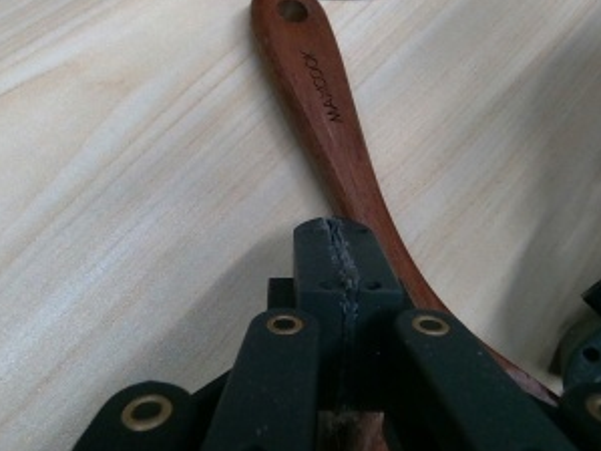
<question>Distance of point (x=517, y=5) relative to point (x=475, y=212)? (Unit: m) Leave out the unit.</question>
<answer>0.091</answer>
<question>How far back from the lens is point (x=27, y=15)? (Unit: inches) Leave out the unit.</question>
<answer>5.3</answer>
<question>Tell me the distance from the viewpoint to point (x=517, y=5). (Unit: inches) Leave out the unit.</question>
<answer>6.5</answer>
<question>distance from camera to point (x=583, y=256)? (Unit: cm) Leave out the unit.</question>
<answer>13.0</answer>
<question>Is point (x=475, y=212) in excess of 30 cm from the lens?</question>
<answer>no</answer>
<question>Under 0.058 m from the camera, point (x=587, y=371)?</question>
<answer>no</answer>
